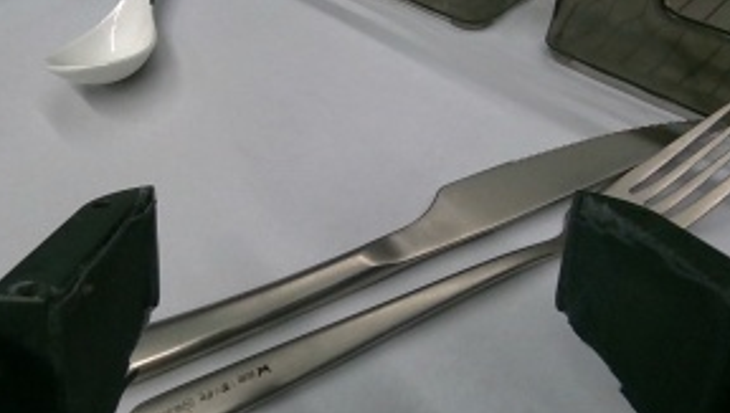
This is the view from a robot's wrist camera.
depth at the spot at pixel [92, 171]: 7.6 in
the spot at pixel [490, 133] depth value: 7.8 in
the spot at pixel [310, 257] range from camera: 6.5 in
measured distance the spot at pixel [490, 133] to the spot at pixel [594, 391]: 3.6 in
